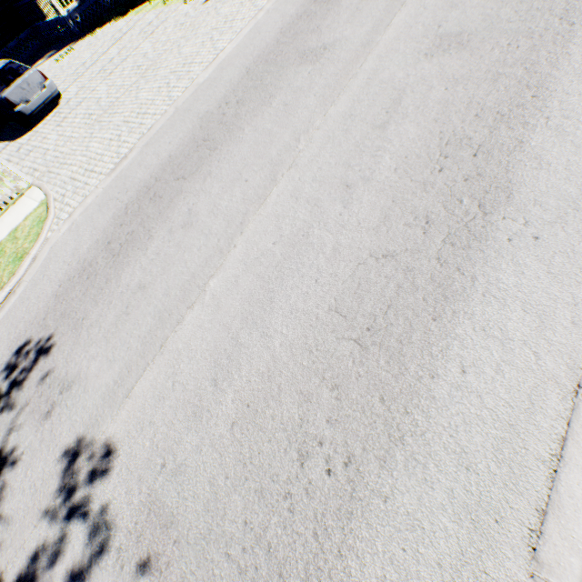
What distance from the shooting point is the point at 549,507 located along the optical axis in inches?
81.6

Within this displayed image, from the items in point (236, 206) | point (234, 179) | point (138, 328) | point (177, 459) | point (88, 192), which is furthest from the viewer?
point (88, 192)

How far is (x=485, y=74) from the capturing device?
4.27m

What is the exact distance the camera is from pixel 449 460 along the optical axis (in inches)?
93.6

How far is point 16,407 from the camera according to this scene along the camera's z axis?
436cm

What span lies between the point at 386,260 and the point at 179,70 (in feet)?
29.3

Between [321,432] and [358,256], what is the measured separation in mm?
2003

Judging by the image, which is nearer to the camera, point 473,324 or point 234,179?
point 473,324

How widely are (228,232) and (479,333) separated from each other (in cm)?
354

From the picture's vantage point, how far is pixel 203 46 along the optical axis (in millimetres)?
8672

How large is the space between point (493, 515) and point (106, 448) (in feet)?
13.0

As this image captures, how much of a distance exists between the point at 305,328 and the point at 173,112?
7.07 meters

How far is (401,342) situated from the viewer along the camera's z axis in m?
2.93

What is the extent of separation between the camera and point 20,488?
3.66 m

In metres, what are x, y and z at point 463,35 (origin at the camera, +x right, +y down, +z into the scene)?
(2.87, -4.25, 4.85)

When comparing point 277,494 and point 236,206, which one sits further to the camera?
point 236,206

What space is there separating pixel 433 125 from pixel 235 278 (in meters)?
3.55

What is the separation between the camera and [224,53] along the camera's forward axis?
8000 millimetres

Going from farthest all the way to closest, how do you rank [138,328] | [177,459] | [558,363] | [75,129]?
[75,129] → [138,328] → [177,459] → [558,363]

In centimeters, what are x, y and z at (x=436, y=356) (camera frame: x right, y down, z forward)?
(138, 63, 276)

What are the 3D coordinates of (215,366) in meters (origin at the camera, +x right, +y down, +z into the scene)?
(-0.92, 0.92, 3.52)

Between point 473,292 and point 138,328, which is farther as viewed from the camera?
point 138,328

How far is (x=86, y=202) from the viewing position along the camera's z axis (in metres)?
6.66
